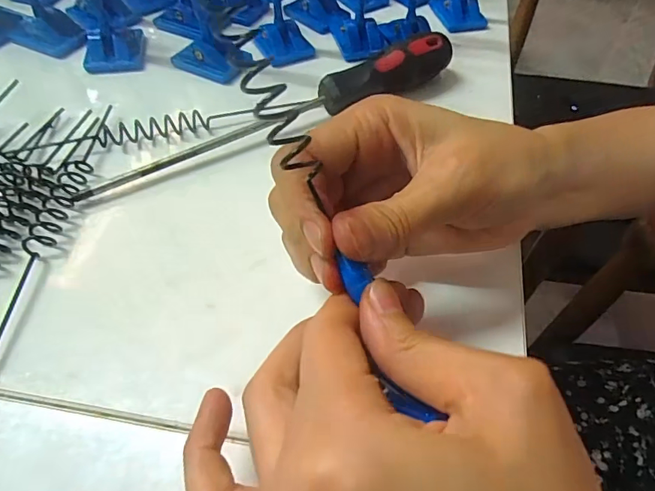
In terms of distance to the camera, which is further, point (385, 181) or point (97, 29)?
point (97, 29)

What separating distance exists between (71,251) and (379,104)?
0.530ft

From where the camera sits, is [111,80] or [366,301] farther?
[111,80]

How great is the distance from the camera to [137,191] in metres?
0.246

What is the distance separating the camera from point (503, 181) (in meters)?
0.157

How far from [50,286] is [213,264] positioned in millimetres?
71

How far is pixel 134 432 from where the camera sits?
0.591ft

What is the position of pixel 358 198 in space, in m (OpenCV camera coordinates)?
(0.013, -0.019, 0.186)

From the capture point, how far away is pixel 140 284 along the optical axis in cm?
21.7

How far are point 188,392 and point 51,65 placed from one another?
252 millimetres

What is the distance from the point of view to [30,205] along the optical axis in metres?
0.236

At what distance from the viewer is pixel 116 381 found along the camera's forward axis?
0.620ft

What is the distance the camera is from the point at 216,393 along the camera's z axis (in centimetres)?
15.7

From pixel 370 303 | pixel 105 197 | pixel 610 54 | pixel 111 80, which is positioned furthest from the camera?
pixel 610 54

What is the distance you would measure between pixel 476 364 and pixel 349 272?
1.93 inches

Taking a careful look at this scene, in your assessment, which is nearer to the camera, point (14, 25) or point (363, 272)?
point (363, 272)

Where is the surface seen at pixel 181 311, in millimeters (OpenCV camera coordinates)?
(-64, 29, 208)

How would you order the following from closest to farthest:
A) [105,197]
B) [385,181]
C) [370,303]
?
[370,303], [385,181], [105,197]

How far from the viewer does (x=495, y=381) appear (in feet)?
0.342

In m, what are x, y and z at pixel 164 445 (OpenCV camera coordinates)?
(-0.060, 0.075, 0.177)

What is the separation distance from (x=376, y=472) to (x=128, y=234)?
185 millimetres

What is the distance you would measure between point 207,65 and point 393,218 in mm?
214

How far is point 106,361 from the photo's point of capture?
0.194 m
